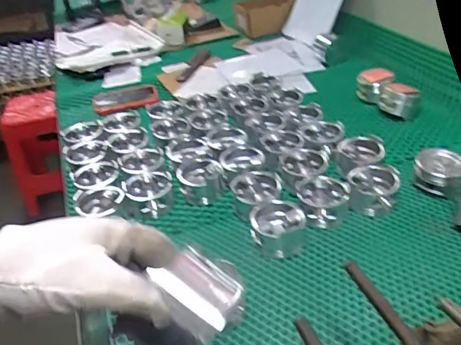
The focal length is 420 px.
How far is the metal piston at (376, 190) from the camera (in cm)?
68.8
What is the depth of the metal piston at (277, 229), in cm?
63.6
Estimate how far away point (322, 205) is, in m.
0.658
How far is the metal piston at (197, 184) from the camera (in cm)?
74.5
